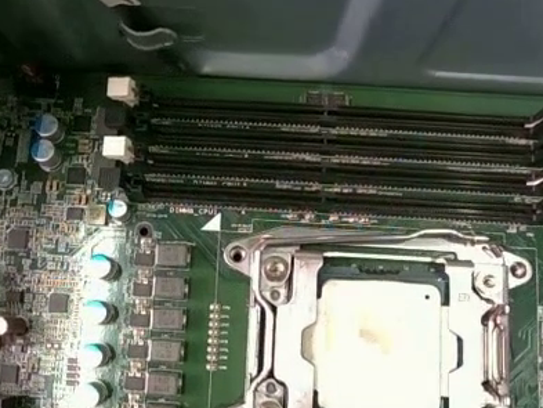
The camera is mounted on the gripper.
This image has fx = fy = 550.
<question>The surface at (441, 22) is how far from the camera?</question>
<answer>around 166 millimetres</answer>
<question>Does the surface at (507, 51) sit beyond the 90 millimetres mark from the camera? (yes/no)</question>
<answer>yes</answer>
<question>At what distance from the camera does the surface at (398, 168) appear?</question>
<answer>around 192 millimetres</answer>
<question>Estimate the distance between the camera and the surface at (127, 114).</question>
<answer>around 175 millimetres</answer>
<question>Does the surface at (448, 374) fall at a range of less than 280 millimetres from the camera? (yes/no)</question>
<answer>yes</answer>
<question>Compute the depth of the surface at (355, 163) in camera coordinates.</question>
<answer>around 190 millimetres</answer>
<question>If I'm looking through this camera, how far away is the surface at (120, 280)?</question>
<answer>around 179 millimetres</answer>
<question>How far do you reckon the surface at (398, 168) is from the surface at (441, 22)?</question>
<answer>around 48 millimetres</answer>
